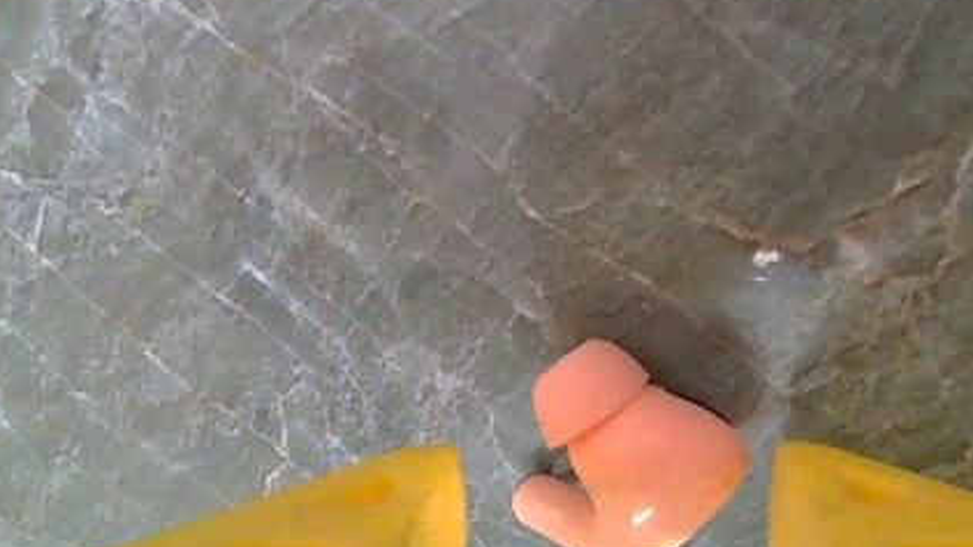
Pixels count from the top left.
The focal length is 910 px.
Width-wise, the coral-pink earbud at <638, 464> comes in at 0.021 m.
